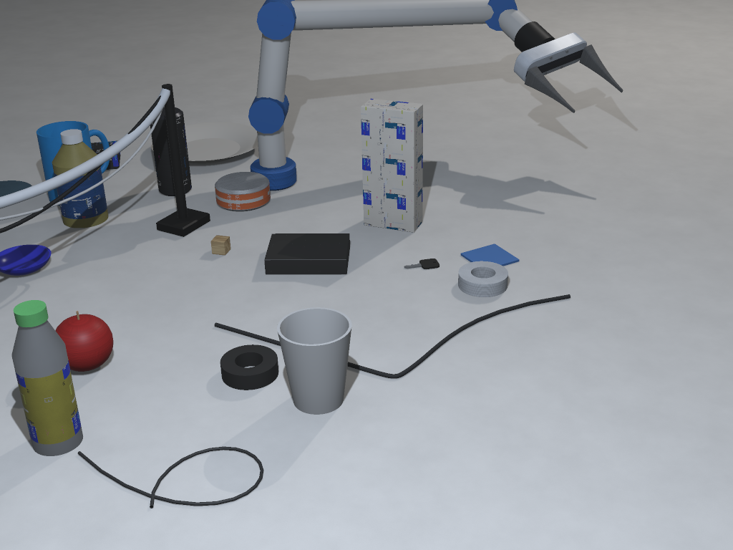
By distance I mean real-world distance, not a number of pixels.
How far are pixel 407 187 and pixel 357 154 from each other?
1.106ft

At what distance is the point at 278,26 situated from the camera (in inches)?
57.27

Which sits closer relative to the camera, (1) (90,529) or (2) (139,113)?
(1) (90,529)

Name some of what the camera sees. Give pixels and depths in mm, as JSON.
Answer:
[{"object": "bottle", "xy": [45, 382], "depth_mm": 945}, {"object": "cube", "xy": [220, 245], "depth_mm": 1370}]

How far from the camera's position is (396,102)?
137.8 centimetres

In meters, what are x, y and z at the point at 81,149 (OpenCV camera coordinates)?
(-0.418, -0.184, 1.432)

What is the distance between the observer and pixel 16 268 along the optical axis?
53.01 inches

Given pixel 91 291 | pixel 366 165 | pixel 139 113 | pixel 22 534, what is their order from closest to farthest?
pixel 22 534
pixel 91 291
pixel 366 165
pixel 139 113

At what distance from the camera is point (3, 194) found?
62.18 inches

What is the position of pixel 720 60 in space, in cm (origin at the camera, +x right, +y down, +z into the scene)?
(78.9, -47.8, 217.7)

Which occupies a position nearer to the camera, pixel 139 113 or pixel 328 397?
pixel 328 397

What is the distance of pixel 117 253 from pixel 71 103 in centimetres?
74.1

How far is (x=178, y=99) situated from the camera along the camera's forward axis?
2017 mm

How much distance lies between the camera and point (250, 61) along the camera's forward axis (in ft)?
7.394

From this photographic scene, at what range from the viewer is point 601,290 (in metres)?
1.262

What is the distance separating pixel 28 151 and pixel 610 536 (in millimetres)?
1303

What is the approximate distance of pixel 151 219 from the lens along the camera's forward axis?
1.490m

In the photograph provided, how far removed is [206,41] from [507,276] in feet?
4.680
